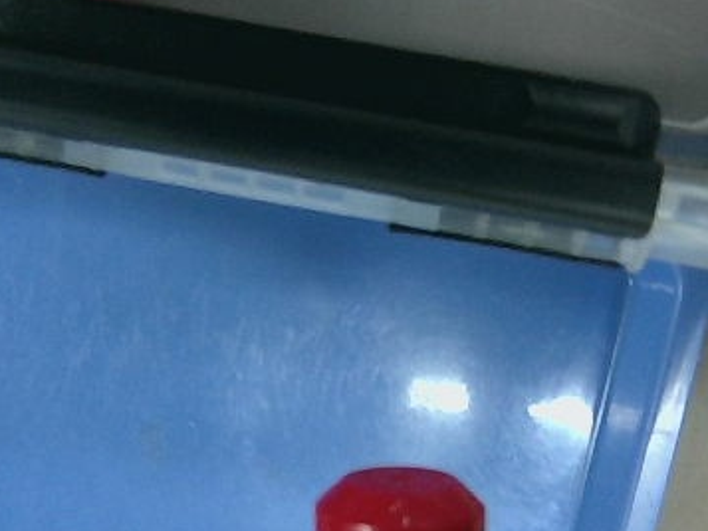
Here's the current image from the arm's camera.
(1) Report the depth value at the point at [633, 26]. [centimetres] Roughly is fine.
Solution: 36
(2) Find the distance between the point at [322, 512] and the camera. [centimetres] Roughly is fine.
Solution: 14
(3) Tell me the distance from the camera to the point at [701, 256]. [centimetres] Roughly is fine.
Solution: 21
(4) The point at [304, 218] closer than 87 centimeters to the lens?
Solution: yes
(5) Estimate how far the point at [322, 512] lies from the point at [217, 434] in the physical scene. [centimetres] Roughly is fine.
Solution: 25
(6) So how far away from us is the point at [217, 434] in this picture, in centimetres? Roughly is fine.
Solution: 38
